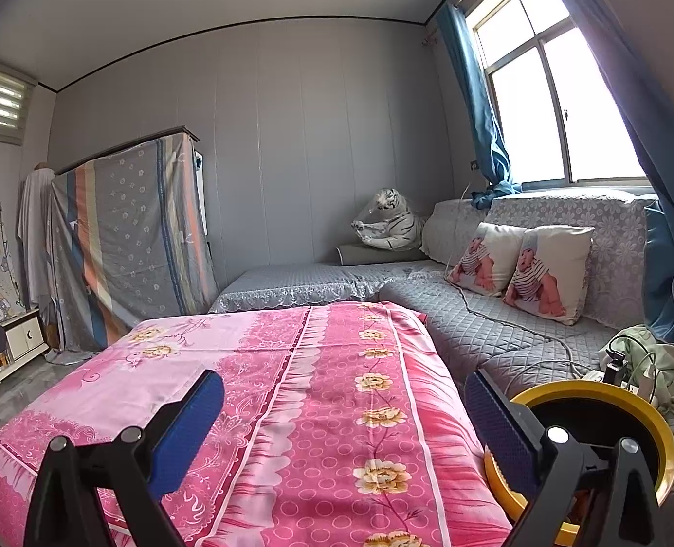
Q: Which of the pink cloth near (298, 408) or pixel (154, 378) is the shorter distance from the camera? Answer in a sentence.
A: The pink cloth near (298, 408) is the nearer one.
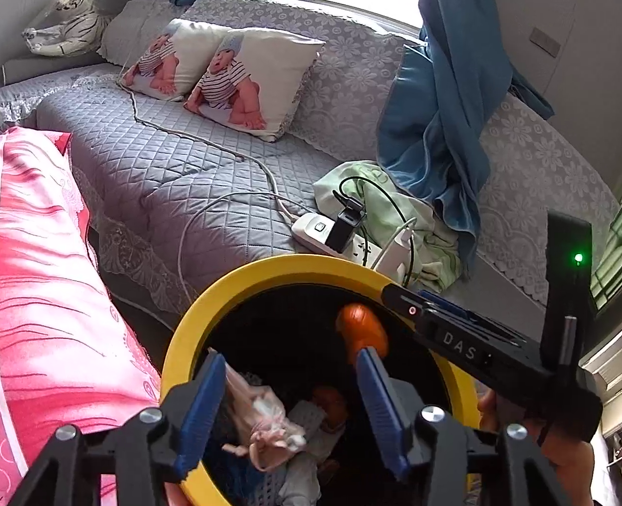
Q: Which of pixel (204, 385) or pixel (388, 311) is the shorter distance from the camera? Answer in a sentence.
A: Pixel (204, 385) is the nearer one.
